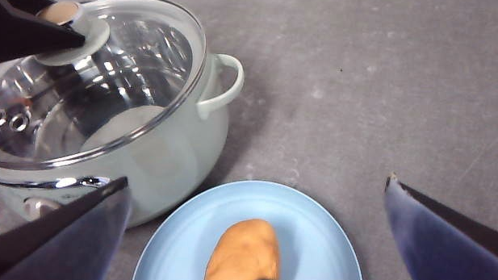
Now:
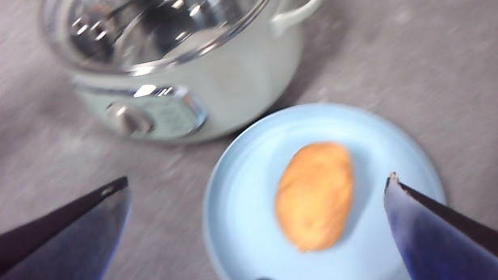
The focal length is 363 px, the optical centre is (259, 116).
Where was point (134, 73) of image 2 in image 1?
[56, 164]
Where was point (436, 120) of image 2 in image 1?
[351, 189]
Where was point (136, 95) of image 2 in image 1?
[57, 186]
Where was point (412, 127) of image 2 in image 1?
[331, 197]
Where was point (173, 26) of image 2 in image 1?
[101, 106]
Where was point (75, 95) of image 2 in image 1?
out of view
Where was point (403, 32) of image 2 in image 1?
[318, 108]
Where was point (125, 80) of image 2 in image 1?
[46, 172]
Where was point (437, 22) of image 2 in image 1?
[346, 99]
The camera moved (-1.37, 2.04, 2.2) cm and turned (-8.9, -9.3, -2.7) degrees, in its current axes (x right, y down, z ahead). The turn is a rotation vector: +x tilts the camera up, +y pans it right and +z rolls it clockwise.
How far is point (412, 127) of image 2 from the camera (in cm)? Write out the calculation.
Match in image 1: (331, 197)
Lens distortion: small
Without the rotation = (331, 197) rotated by (8.9, 9.3, 2.7) degrees = (390, 146)
Shift in x = 390 − 412 = -22 px
Pixels from centre = 390 − 259 = 131 px
Depth = (focal length × move right − pixels from centre × move ahead) / shift = (363 × (-1.37) − 131 × 2.2) / (-22) = (-497.31 − 288.2) / (-22) = -785.51 / (-22) = 35.7 cm
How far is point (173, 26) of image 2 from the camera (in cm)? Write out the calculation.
Match in image 1: (101, 106)
Lens distortion: small
Without the rotation = (101, 106) rotated by (8.9, 9.3, 2.7) degrees = (167, 45)
Shift in y = 45 − 26 = 19 px
Pixels from centre = 45 − 116 = -71 px
Depth = (focal length × move down − pixels from centre × move ahead) / shift = (363 × 2.04 − (-71) × 2.2) / 19 = (740.52 − (-156.2)) / 19 = 896.72 / 19 = 47.2 cm
